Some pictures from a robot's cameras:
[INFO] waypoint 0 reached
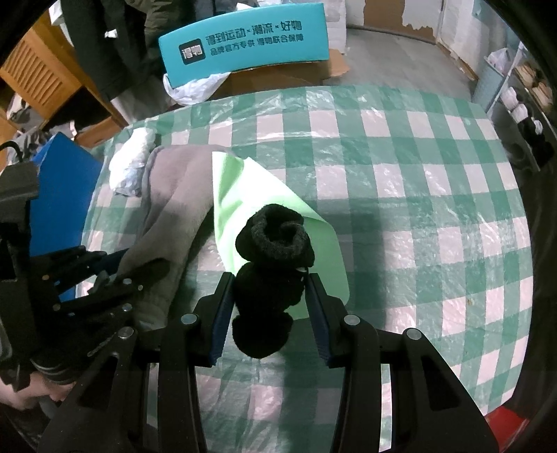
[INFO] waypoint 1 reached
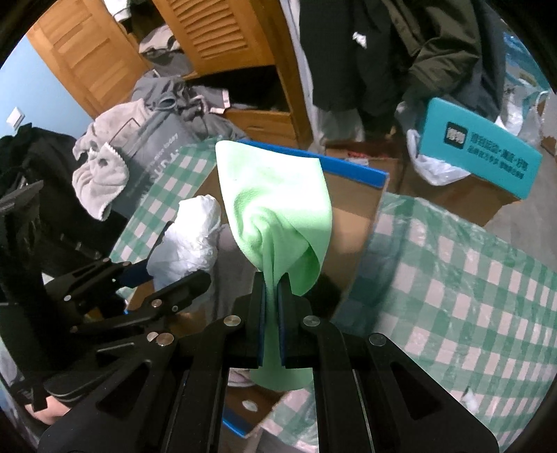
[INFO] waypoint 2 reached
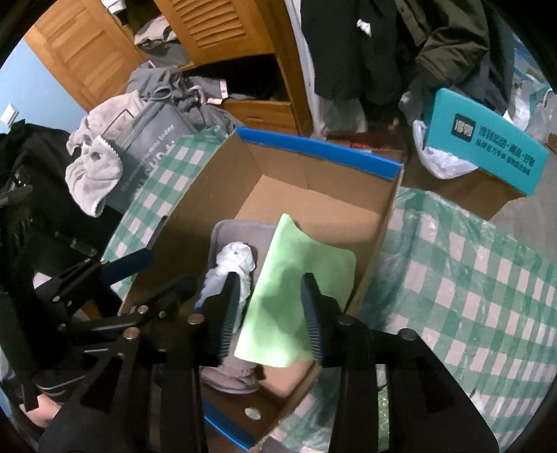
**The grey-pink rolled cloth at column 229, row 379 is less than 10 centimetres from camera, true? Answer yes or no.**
No.

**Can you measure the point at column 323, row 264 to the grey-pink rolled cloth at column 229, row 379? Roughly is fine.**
17 centimetres.

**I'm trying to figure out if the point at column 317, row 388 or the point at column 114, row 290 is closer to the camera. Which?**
The point at column 317, row 388.

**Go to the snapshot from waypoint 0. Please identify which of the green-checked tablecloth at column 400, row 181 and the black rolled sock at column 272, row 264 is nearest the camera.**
The black rolled sock.

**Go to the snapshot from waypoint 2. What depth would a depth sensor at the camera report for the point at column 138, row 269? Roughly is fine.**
17 centimetres.

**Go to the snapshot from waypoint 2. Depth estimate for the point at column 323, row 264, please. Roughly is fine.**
25 centimetres.

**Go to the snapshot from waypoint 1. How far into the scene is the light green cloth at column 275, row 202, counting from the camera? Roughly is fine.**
13 centimetres.

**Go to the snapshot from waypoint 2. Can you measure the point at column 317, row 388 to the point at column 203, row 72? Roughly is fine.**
113 centimetres.

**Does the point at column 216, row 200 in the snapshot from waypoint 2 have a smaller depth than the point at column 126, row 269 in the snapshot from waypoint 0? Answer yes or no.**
No.

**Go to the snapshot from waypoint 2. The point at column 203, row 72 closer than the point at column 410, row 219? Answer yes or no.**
No.

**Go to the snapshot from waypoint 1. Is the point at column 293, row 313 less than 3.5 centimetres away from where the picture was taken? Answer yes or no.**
No.

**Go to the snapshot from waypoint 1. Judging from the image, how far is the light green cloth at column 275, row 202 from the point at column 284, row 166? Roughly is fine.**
3 centimetres.

